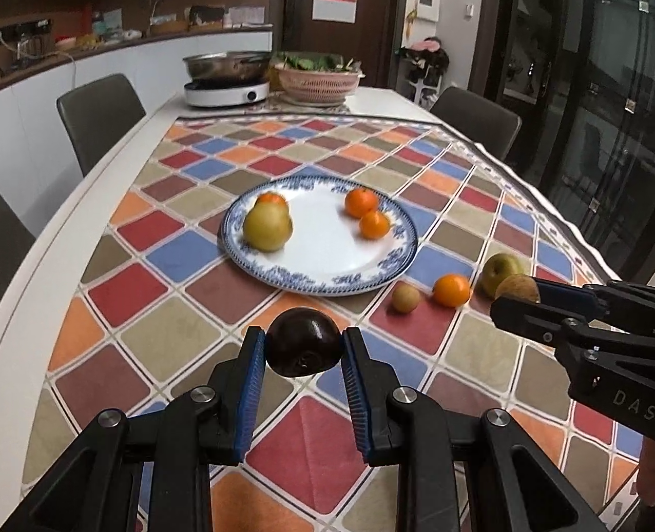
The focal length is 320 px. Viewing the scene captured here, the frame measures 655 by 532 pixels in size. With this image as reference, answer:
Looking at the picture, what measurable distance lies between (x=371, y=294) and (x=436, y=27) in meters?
2.537

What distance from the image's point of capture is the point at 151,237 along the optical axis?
1.068 feet

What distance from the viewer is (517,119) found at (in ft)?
2.214

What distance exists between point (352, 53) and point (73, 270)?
2.510m

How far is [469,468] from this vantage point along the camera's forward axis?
0.065 m

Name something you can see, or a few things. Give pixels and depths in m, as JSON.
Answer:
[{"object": "dark round fruit", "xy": [303, 341], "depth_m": 0.104}]

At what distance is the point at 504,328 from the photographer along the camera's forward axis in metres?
0.147

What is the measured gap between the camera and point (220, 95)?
2.278 ft

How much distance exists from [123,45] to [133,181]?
161.1 cm

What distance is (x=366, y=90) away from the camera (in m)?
1.109

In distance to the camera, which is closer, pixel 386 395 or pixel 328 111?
pixel 386 395

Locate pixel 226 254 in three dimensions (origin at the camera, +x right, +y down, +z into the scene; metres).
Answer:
(-0.105, -0.012, 0.318)

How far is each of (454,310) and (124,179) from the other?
0.509 meters

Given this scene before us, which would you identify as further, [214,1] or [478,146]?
[214,1]

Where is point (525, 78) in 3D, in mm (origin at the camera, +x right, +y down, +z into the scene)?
(1761, -1586, 1982)

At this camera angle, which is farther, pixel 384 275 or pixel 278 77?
pixel 278 77

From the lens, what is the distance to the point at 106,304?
0.810ft

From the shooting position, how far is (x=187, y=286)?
279 millimetres
